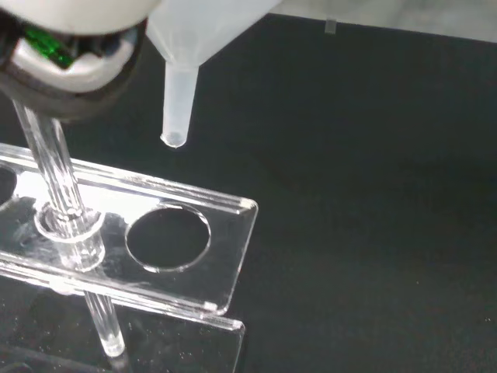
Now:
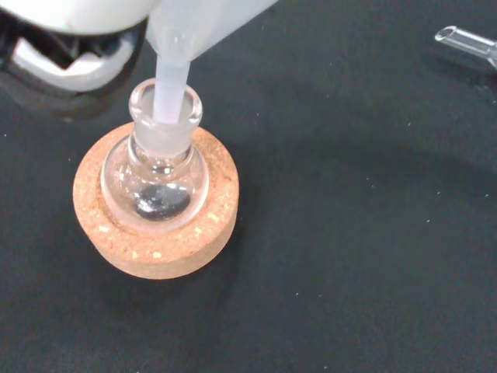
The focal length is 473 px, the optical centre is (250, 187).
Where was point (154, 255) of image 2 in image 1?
out of view
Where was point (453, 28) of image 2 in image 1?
out of view
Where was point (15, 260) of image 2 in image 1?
out of view
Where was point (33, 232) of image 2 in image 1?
out of view
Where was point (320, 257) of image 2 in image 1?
out of view
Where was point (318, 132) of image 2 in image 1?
out of view
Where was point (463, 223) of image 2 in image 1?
out of view
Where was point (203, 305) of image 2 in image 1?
out of view
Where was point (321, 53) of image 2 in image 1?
out of view
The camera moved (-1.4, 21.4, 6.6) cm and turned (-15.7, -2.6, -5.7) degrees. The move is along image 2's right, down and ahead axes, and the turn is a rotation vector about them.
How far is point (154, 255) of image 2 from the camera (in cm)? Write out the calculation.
Same point in image 1: out of view, so can't triangulate
Depth by eye ≈ 21.6 cm
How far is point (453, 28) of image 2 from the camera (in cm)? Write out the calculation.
Same point in image 1: out of view, so can't triangulate
Depth by eye ≈ 31.6 cm
